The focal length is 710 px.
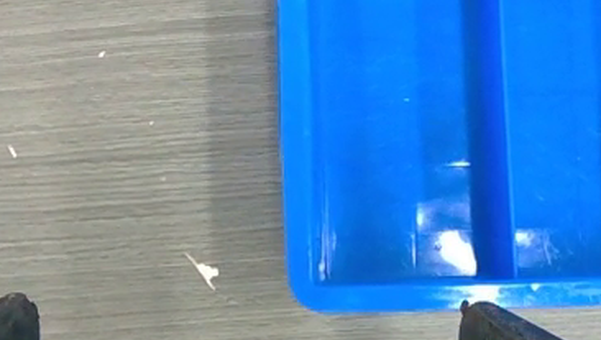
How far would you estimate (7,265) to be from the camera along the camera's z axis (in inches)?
14.22

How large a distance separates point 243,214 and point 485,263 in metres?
0.123

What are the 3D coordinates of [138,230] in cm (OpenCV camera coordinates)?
(-8.4, 3.2, 36.4)

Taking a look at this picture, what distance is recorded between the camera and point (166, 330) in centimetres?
35.7

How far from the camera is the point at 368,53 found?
371mm

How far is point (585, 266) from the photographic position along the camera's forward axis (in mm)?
347

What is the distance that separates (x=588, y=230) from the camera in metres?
0.348

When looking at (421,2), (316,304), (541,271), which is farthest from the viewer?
(421,2)

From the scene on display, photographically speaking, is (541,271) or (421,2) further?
(421,2)

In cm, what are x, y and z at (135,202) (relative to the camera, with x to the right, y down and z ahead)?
(-8.6, 1.7, 36.6)

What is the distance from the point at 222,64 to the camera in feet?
1.231

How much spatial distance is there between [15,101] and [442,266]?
238mm

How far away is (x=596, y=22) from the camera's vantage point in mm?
358

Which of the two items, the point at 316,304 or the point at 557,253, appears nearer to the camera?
the point at 316,304

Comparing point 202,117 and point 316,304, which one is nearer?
point 316,304

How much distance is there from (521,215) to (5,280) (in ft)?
0.864

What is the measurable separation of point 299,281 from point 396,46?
0.486 ft

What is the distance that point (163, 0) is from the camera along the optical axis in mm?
380

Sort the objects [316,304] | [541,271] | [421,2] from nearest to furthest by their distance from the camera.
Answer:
[316,304] → [541,271] → [421,2]

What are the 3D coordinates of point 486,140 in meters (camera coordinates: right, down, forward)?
(0.090, -0.014, 0.354)

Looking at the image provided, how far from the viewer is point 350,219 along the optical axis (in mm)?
360

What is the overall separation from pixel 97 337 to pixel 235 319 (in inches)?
2.86

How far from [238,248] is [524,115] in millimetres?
155
